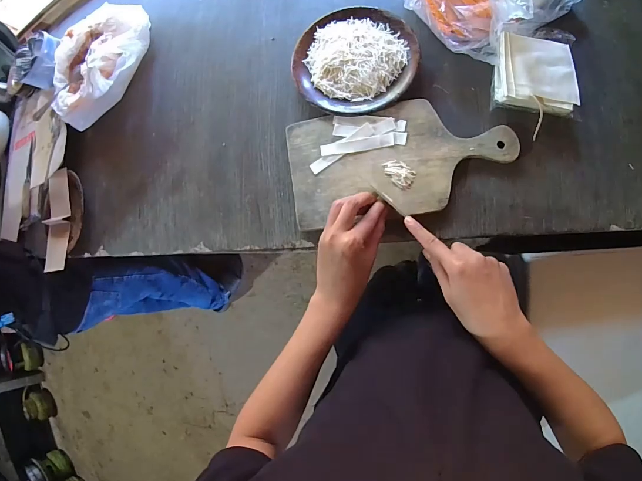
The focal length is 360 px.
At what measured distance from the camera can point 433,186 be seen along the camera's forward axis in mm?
453

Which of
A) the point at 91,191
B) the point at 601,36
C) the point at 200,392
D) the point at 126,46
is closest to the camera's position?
the point at 601,36

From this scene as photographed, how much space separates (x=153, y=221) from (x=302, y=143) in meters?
0.315

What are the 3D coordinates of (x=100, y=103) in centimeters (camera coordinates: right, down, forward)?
(-48.3, -30.1, 64.4)

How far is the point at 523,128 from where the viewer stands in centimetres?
42.5

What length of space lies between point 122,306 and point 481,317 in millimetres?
1084

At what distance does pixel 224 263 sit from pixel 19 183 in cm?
97.3

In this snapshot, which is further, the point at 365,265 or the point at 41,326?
the point at 41,326

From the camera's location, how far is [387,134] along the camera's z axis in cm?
47.2

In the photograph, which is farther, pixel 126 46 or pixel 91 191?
pixel 91 191

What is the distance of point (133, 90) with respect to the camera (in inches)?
25.08

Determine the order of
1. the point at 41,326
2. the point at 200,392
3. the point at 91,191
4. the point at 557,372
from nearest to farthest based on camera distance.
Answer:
the point at 557,372 < the point at 91,191 < the point at 41,326 < the point at 200,392

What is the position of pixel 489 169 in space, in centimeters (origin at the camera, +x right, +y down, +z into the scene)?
(22.5, -9.5, 43.9)

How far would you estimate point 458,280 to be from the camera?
0.366 m

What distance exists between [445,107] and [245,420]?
0.507 m

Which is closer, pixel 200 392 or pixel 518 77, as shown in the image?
pixel 518 77

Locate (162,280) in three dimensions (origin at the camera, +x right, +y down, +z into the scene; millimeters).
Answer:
(-580, 146, 1231)

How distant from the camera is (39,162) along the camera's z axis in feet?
2.421

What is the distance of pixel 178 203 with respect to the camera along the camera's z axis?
1.937 ft

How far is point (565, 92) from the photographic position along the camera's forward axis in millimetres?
371

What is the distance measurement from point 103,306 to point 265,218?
0.743m

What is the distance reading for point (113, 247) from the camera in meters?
0.645

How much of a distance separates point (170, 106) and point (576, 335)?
823 millimetres
